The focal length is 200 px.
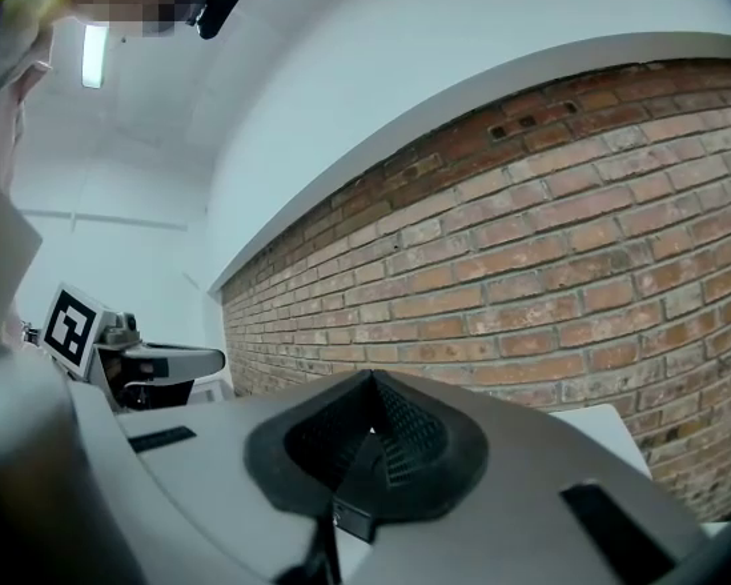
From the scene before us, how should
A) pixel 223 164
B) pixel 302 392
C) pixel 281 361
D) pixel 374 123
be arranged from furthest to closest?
pixel 223 164
pixel 281 361
pixel 374 123
pixel 302 392

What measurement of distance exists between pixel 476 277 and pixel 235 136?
214.4 centimetres

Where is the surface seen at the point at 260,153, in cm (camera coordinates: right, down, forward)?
(-54.4, -68.7, 82.2)

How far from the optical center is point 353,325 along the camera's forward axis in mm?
624

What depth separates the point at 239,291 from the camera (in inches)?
54.11

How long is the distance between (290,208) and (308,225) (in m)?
0.123

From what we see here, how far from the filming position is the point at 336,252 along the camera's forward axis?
26.29 inches

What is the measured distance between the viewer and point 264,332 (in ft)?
3.532

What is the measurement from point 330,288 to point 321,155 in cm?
42.3

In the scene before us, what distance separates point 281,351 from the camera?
941mm

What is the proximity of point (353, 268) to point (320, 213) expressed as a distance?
0.278 m

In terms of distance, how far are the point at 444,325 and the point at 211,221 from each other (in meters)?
2.170

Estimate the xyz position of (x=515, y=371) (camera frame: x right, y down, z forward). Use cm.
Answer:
(30.3, 16.7, 33.9)

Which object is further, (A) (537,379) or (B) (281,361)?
(B) (281,361)

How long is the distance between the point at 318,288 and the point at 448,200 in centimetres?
52.1

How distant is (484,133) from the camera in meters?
0.341

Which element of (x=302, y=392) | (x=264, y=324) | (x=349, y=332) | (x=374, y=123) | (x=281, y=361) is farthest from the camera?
(x=264, y=324)

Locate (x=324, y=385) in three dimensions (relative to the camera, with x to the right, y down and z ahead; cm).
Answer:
(-2.1, 4.6, 9.6)

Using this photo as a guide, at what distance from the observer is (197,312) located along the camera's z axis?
65.26 inches

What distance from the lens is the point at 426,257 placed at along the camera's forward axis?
0.463m

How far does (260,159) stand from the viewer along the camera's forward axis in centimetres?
81.6

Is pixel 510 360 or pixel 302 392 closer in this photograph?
pixel 302 392

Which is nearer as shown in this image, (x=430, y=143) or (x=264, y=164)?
(x=430, y=143)
